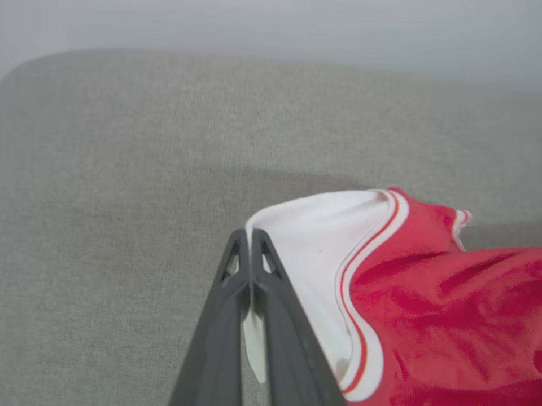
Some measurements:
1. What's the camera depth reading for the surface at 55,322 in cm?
About 19.1cm from the camera.
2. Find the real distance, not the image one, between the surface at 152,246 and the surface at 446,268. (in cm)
It's about 21.7cm.
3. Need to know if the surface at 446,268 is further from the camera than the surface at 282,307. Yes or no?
Yes
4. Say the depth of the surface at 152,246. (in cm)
About 21.6cm.
